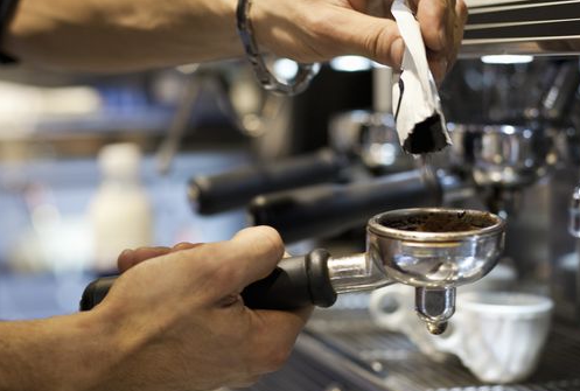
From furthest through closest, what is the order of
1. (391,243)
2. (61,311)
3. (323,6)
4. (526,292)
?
(61,311)
(526,292)
(323,6)
(391,243)

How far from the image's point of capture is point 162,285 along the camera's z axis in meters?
0.61

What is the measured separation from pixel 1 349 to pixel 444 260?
0.92 ft

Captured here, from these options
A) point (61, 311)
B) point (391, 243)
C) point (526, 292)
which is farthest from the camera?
point (61, 311)

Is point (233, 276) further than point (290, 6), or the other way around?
point (290, 6)

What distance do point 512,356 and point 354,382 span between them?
0.14 meters

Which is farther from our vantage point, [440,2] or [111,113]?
[111,113]

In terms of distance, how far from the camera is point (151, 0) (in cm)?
102

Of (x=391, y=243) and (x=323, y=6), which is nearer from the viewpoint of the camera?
(x=391, y=243)

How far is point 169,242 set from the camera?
238cm

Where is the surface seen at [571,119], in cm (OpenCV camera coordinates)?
(25, -7, 90)

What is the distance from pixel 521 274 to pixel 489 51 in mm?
393

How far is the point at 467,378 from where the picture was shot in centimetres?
87

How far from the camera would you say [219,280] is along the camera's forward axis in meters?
0.61

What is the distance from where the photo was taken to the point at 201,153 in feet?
7.66

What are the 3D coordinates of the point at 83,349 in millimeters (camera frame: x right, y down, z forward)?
(-129, 96, 620)

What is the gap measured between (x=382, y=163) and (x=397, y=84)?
1.51 ft

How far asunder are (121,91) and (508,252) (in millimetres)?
1796

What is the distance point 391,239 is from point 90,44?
0.64m

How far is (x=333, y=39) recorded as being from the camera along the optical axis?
77 centimetres

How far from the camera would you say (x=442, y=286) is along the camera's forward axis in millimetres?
574

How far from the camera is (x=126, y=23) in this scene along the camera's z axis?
106cm

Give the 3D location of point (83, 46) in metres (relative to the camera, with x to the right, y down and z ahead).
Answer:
(-0.23, -0.17, 1.11)
